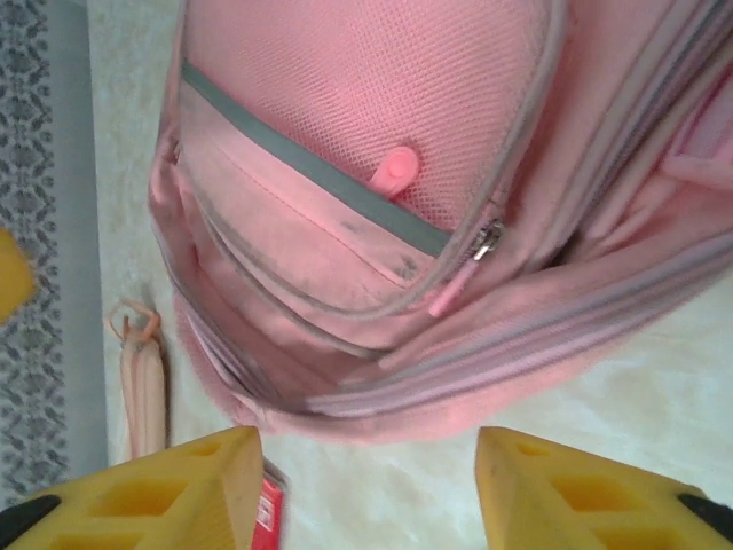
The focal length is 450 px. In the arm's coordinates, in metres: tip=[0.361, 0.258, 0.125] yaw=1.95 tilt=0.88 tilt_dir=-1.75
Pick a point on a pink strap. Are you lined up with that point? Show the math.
Pink strap: pixel (143, 384)
Where the gripper would land if lowered vertically: (520, 388)
Error right in the picture ≈ -0.387 m
Error up in the picture ≈ -0.075 m
Picture right, in the arm's axes = (cos(yaw), sin(yaw)) = (cos(1.95), sin(1.95)) = (-0.370, 0.929)
Picture up, in the arm's axes = (-sin(yaw), cos(yaw)) = (-0.929, -0.370)
Move = error right · picture right + error up · picture up = -0.387 · (-0.370, 0.929) + (-0.075) · (-0.929, -0.370) = (0.213, -0.332) m
Goal = tip + move = (0.361, 0.258) + (0.213, -0.332) = (0.574, -0.074) m
Distance to move = √(0.213² + (-0.332)²) = 0.394 m
Lined up (within 0.02 m)? 0.394 ≥ 0.02, so no
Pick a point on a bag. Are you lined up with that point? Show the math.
Bag: pixel (378, 195)
Where the gripper would land if lowered vertically: (520, 388)
Error right in the picture ≈ -0.047 m
Error up in the picture ≈ 0.063 m
Picture right, in the arm's axes = (cos(yaw), sin(yaw)) = (cos(1.95), sin(1.95)) = (-0.370, 0.929)
Picture up, in the arm's axes = (-sin(yaw), cos(yaw)) = (-0.929, -0.370)
Move = error right · picture right + error up · picture up = -0.047 · (-0.370, 0.929) + 0.063 · (-0.929, -0.370) = (-0.041, -0.067) m
Goal = tip + move = (0.361, 0.258) + (-0.041, -0.067) = (0.320, 0.191) m
Distance to move = √((-0.041)² + (-0.067)²) = 0.079 m
Lined up (within 0.02 m)? 0.079 ≥ 0.02, so no
